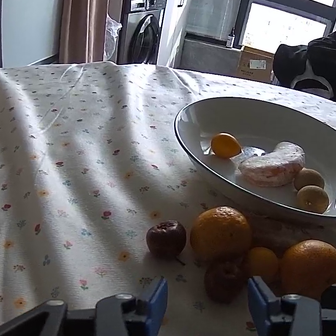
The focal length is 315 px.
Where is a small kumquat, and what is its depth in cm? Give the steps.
Location: (262, 263)
Edges: (246, 258), (278, 269)
Size in the image = sqrt((278 - 246)^2 + (269 - 258)^2) = 34 px
Physical size ≈ 2.1 cm
Distance = focal length * physical size / size in the image = 315 * 2.1 / 34 = 19.5 cm
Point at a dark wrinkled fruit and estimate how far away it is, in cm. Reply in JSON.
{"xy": [224, 280], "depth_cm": 18.3}
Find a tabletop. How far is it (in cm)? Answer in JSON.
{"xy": [1, 180], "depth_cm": 22.2}
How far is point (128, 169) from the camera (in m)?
0.264
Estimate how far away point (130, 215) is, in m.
0.226
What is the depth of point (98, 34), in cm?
112.2
